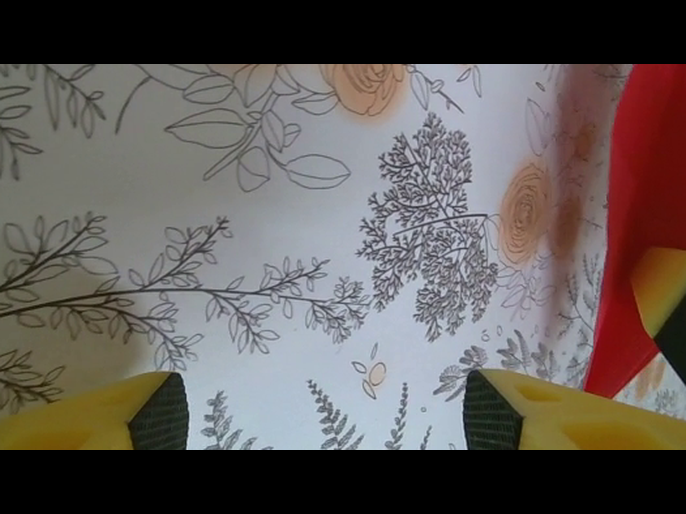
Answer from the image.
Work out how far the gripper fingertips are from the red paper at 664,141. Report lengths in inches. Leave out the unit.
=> 7.4
